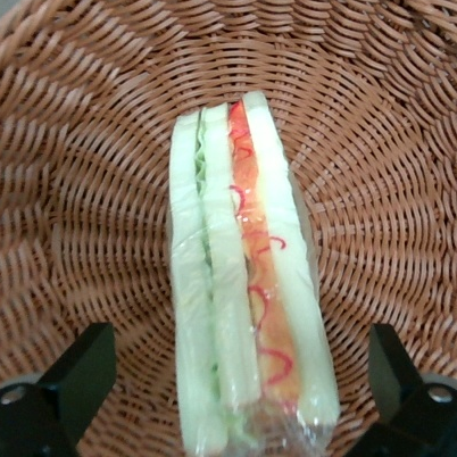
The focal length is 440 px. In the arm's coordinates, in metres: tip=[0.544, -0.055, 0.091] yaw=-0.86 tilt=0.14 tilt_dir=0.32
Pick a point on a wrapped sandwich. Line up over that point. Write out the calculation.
Wrapped sandwich: pixel (246, 274)
Where the gripper would land: (245, 331)
Offset right in the picture ≈ 0.000 m
Offset up in the picture ≈ 0.023 m
Picture right, in the arm's axes = (cos(yaw), sin(yaw)) = (cos(-0.86), sin(-0.86)) = (0.652, -0.758)
Picture up, in the arm's axes = (-sin(yaw), cos(yaw)) = (0.758, 0.652)
Move = offset right × picture right + offset up × picture up = 0.000 × (0.652, -0.758) + 0.023 × (0.758, 0.652) = (0.017, 0.015) m
New position = tip + move = (0.544, -0.055) + (0.017, 0.015) = (0.561, -0.040) m
Distance to move = √(0.017² + 0.015²) = 0.023 m
Lined up before the move (within 0.02 m)? 0.023 ≥ 0.02, so no
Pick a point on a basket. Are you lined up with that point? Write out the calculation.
Basket: pixel (423, 139)
Where the gripper would land: (245, 331)
Offset right in the picture ≈ 0.096 m
Offset up in the picture ≈ 0.076 m
Picture right, in the arm's axes = (cos(yaw), sin(yaw)) = (cos(-0.86), sin(-0.86)) = (0.652, -0.758)
Picture up, in the arm's axes = (-sin(yaw), cos(yaw)) = (0.758, 0.652)
Move = offset right × picture right + offset up × picture up = 0.096 × (0.652, -0.758) + 0.076 × (0.758, 0.652) = (0.120, -0.023) m
New position = tip + move = (0.544, -0.055) + (0.120, -0.023) = (0.664, -0.078) m
Distance to move = √(0.120² + (-0.023)²) = 0.122 m
Lined up (within 0.02 m)? 0.122 ≥ 0.02, so no
